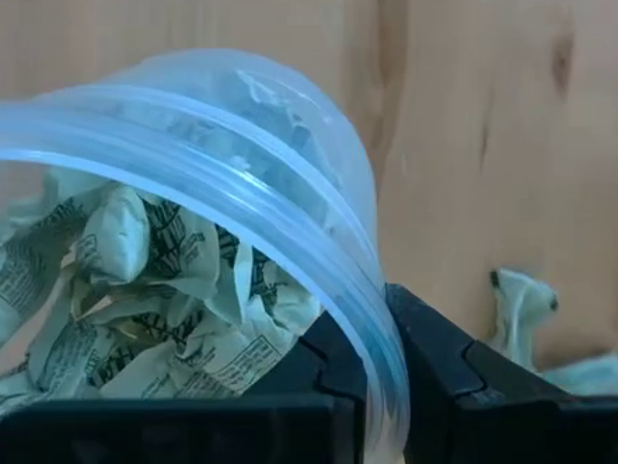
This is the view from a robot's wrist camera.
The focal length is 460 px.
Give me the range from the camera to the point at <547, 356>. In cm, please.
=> Looks like 18.8 centimeters.
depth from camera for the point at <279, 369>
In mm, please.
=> The point at <279, 369> sits about 67 millimeters away.
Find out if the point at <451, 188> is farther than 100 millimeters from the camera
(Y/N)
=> Y.
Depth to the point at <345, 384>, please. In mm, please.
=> About 62 millimeters from the camera.
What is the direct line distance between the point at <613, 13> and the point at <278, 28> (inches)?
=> Somewhere around 5.0 inches.
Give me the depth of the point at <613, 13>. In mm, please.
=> The depth is 164 millimeters.
